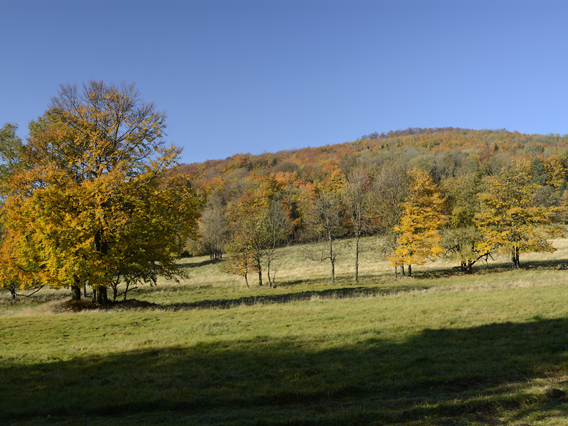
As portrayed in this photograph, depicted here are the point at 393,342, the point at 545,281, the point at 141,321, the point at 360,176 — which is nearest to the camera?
the point at 393,342

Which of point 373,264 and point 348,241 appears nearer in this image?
point 373,264

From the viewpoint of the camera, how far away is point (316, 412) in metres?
6.12

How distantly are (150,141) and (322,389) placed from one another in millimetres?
18228

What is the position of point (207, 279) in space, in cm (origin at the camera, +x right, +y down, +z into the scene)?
(-1024, 884, 4939)

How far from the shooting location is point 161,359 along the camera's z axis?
9.53 metres

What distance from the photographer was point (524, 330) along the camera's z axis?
1077cm

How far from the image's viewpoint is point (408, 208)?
1435 inches

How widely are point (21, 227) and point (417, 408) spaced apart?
20381 millimetres

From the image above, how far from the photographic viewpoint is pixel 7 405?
7004mm

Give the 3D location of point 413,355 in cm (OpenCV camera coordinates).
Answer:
(308, 339, 889)

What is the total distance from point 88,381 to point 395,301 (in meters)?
14.3

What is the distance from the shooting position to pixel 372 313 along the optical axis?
594 inches

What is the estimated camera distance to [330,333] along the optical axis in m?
11.6

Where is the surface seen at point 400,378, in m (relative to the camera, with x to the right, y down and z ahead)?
(2.32, 3.30, 7.42)

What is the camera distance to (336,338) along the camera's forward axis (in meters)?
11.0

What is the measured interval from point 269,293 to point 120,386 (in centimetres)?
2250

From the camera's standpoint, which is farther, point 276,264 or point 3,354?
point 276,264

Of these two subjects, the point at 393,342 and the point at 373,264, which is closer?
the point at 393,342

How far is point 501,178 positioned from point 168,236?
3502 centimetres

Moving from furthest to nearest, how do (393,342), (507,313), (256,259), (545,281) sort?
(256,259), (545,281), (507,313), (393,342)

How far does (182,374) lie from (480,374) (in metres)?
6.25

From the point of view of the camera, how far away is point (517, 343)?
31.1 feet
